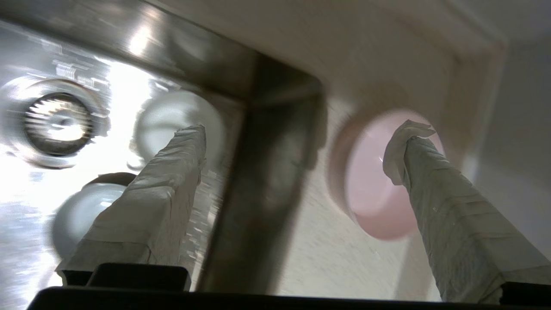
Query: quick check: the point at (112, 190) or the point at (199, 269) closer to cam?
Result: The point at (112, 190).
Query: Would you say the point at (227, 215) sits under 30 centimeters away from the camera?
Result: Nope.
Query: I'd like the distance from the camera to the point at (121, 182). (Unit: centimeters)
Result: 40.2 centimeters.
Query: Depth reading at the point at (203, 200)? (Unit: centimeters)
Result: 45.6 centimeters.
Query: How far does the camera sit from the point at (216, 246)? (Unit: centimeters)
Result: 45.3 centimeters.
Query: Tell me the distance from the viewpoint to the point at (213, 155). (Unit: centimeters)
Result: 45.0 centimeters.
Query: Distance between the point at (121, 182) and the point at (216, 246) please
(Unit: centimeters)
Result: 17.5 centimeters.
